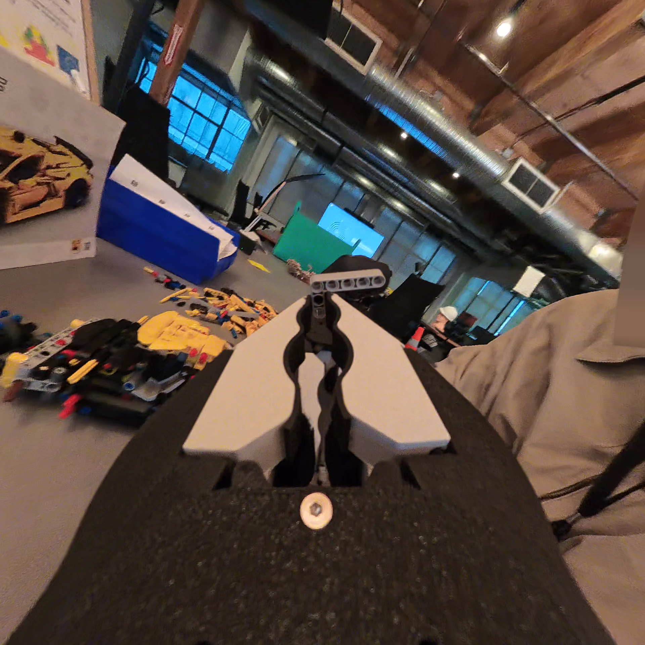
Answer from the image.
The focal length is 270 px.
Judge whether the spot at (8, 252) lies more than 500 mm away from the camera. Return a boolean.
False
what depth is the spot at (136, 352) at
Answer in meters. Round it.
Roughly 0.21 m.
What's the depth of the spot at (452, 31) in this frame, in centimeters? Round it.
Estimated at 284 cm.
